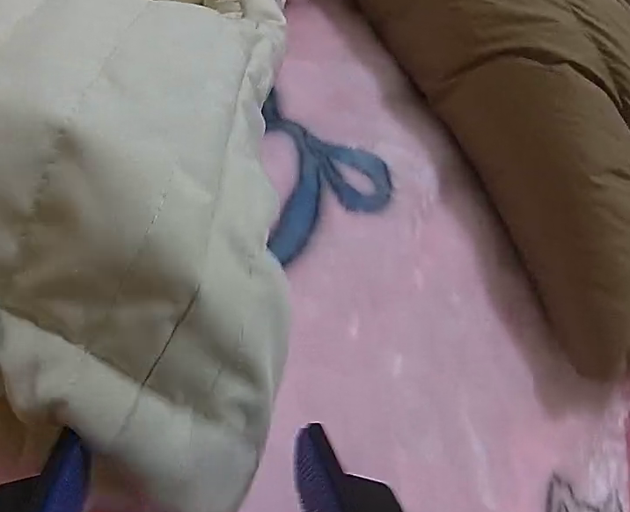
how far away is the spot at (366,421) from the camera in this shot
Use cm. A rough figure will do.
The camera is 22 cm from the spot at (366,421).

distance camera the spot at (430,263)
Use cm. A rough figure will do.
The depth is 30 cm.

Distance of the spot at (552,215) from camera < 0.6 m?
yep

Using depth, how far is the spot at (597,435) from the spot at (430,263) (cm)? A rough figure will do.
Best guess: 18 cm.

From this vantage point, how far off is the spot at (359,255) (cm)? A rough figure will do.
Approximately 27 cm.

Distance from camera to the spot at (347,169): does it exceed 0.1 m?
yep

